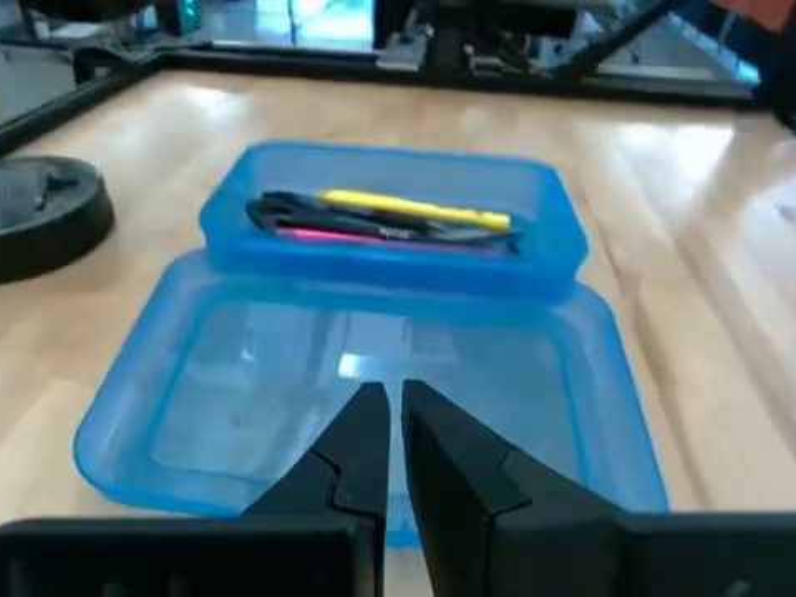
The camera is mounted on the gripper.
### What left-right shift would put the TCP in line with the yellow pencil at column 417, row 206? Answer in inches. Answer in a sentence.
Measured sideways from the fingers, the position of the yellow pencil at column 417, row 206 is 1.6 in to the right.

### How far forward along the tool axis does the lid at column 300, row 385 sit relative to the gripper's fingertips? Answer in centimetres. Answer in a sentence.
Moving straight along its axis, the tool tip reaches the level of the lid at column 300, row 385 after 13.4 cm.

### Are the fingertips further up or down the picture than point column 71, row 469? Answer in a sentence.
In the picture, the fingertips appear further up.

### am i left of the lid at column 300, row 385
no

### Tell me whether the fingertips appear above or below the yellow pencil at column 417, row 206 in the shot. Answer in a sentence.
The fingertips appear below the yellow pencil at column 417, row 206 in the shot.

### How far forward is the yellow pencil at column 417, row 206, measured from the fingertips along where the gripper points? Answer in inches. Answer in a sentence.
Along the gripper's pointing direction, the yellow pencil at column 417, row 206 lies ahead of the fingertips by 10.1 in.

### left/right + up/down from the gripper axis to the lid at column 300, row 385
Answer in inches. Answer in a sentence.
Move the gripper 1.1 in to the left and 2.7 in down.

